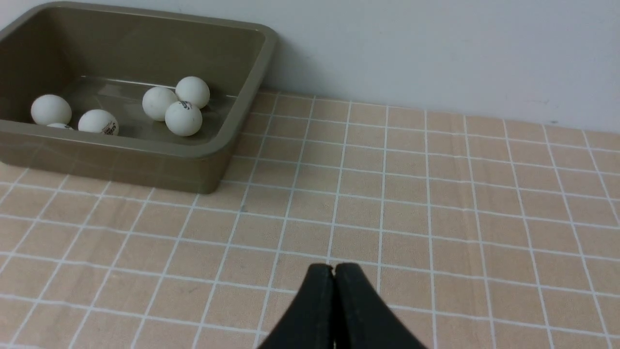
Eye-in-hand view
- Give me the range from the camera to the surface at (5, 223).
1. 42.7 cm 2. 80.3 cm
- 1
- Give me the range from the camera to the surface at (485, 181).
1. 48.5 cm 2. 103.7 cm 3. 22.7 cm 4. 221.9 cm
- 1
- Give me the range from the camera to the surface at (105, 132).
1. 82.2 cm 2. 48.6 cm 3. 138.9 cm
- 2
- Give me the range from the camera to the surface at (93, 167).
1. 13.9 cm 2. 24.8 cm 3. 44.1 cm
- 3
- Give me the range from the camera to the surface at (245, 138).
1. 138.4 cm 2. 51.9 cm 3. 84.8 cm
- 2
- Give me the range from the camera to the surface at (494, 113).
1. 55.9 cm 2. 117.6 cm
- 1
